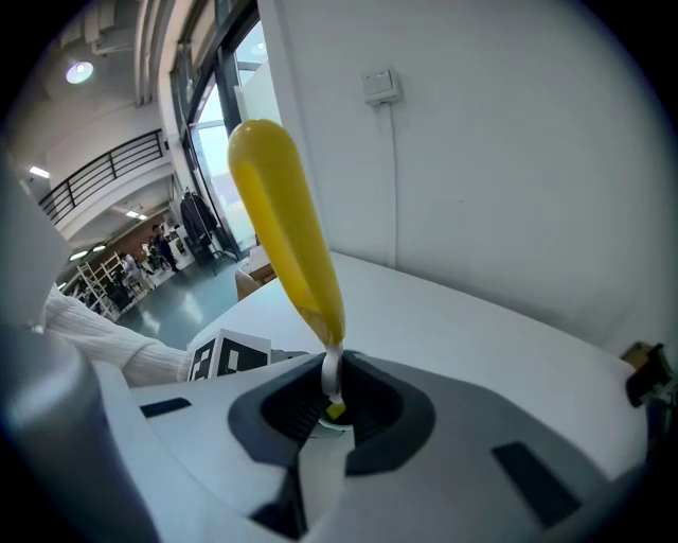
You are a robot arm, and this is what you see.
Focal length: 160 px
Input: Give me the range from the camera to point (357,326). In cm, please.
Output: 33.1 cm.
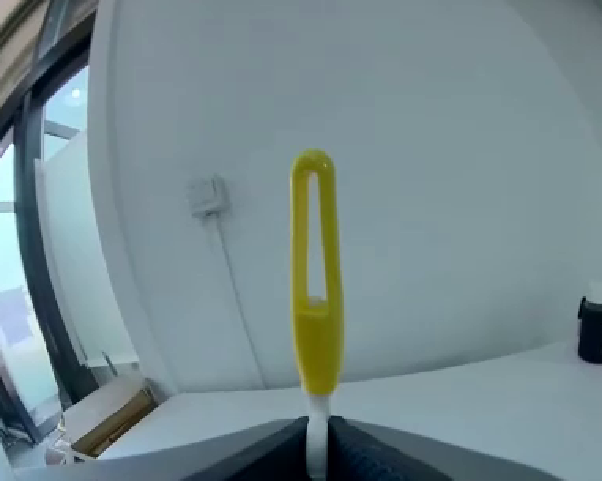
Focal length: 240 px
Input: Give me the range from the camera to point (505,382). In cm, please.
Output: 29.1 cm.
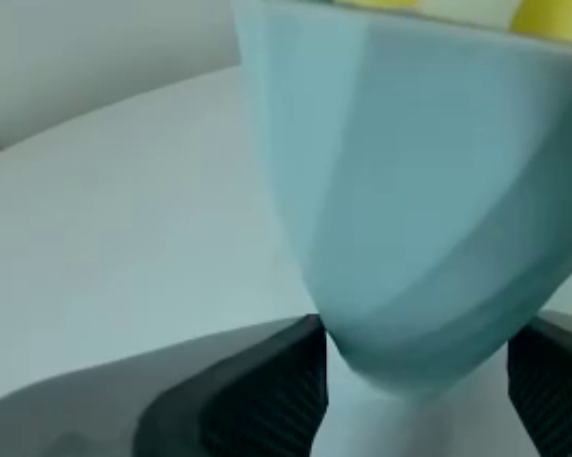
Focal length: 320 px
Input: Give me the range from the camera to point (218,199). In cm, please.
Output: 20.0 cm.
